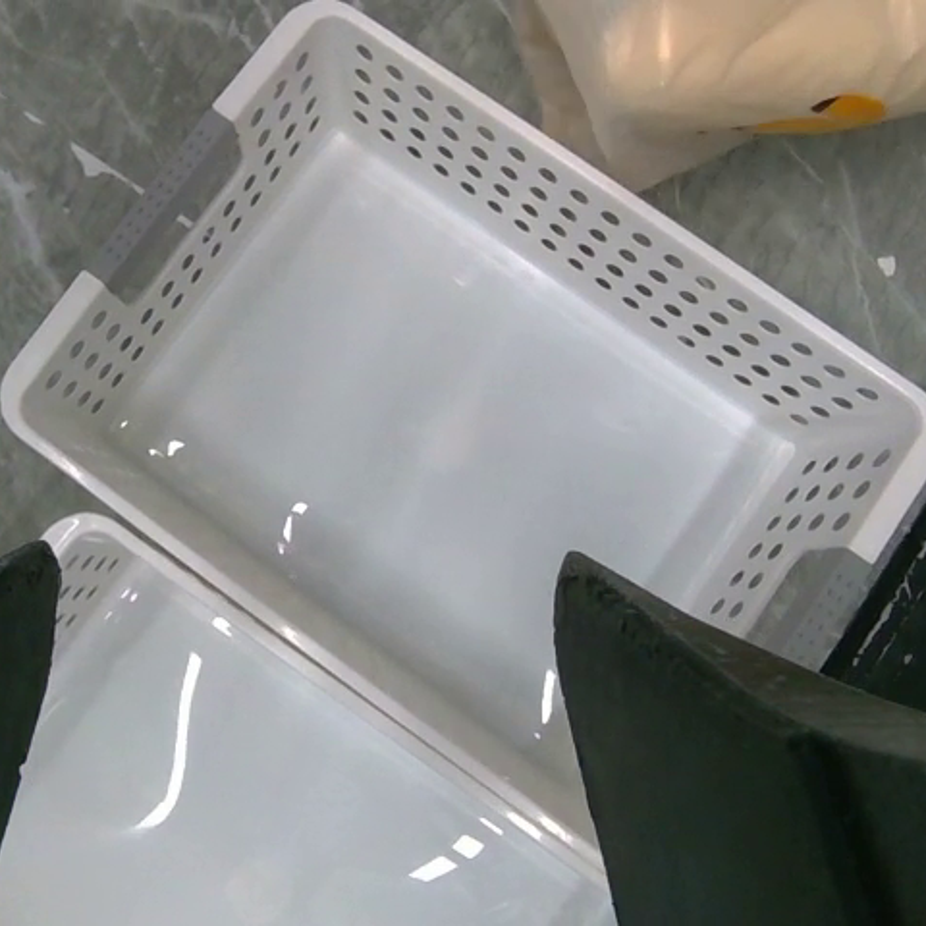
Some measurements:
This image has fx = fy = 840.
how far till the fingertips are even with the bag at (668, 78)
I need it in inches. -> 8.0 in
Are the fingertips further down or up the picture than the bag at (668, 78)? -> down
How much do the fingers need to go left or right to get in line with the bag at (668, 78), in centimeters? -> 11.7 cm right
